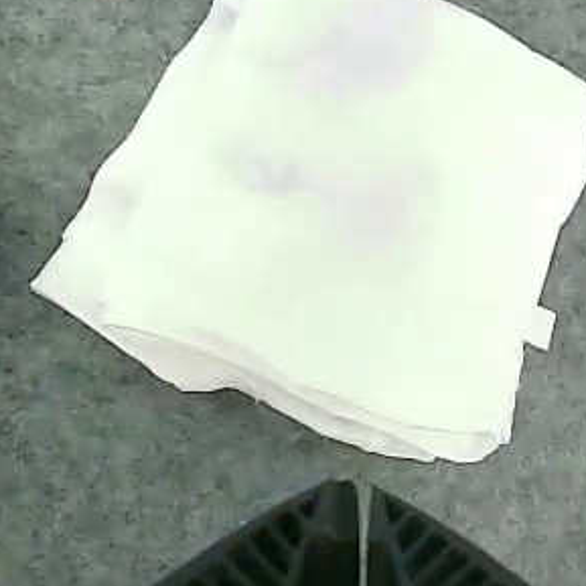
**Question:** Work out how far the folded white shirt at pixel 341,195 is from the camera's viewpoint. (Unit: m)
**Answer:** 0.31 meters

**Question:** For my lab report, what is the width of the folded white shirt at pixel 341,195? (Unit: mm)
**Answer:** 159 millimeters

